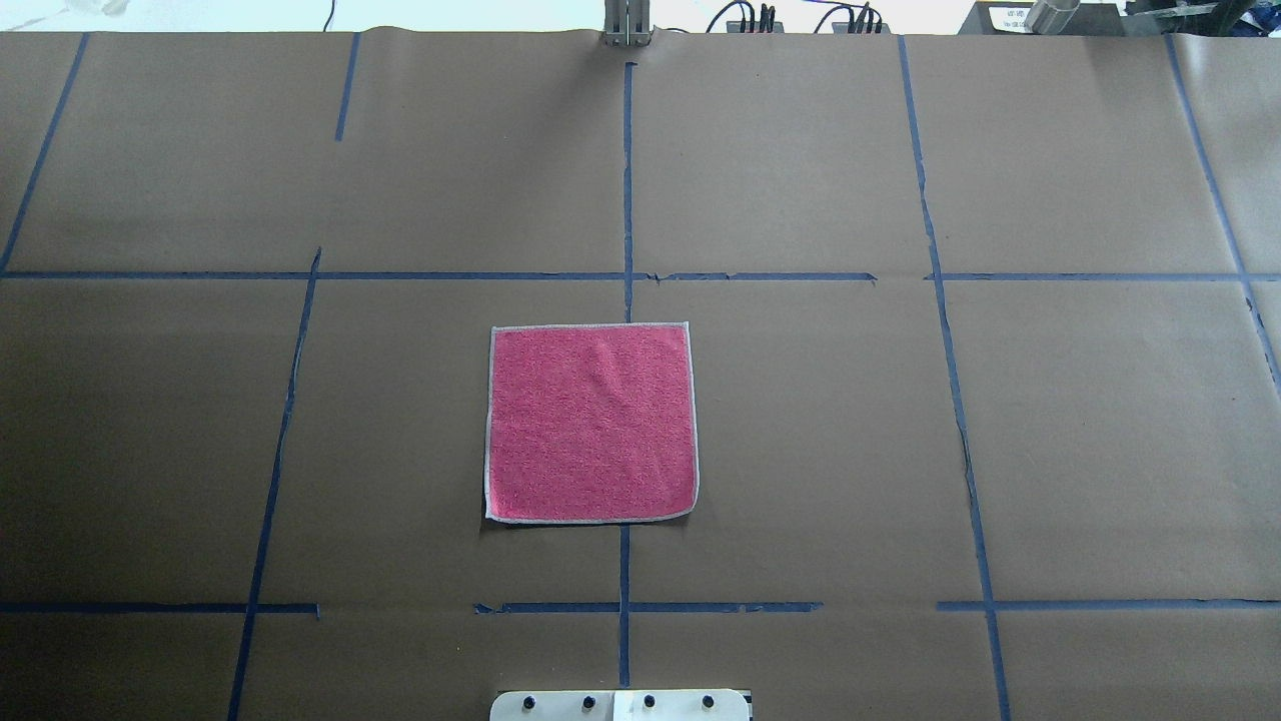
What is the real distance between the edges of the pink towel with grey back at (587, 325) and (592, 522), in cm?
23.9
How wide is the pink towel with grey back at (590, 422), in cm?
24.7
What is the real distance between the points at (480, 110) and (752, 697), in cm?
82.1
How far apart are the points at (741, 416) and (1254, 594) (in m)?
0.588
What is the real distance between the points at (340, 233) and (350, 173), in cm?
9.0
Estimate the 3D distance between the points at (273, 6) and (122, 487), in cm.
84.9
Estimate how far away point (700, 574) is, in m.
0.766
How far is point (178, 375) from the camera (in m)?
0.846
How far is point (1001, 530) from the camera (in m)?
0.788
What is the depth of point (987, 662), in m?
0.739
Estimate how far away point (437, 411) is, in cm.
82.8
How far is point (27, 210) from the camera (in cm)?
92.1
